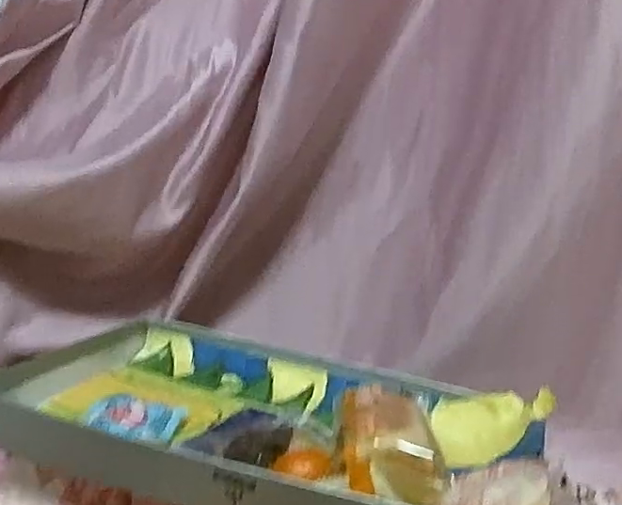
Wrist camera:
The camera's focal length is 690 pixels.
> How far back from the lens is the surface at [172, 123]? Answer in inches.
24.3 inches or so.
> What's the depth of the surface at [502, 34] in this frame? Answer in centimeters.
67.4 centimeters or so.
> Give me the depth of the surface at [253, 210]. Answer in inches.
Maybe 26.3 inches.
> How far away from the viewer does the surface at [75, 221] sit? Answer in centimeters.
The depth is 56.2 centimeters.
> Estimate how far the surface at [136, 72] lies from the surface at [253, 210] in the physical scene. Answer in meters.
0.187 meters
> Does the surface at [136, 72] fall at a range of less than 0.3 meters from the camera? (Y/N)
N
